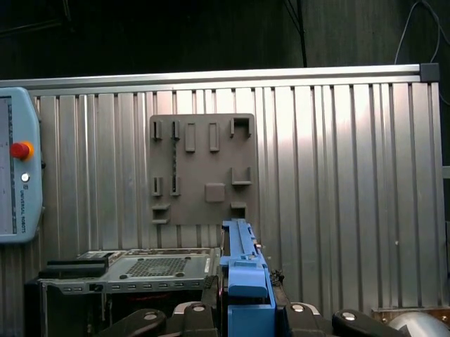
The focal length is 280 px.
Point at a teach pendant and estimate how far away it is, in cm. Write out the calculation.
Position in the image: (18, 168)
Edge pixels: (21, 88), (21, 242)
Apparent size = 242 - 88 = 154 px
Physical size: about 28.9 cm
Distance = focal length * physical size / apparent size = 280 * 28.9 / 154 = 52.5 cm
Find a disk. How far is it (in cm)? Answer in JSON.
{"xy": [242, 269], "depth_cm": 13.1}
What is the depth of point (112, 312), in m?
0.468
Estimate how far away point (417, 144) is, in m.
0.555
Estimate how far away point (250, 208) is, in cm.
54.8
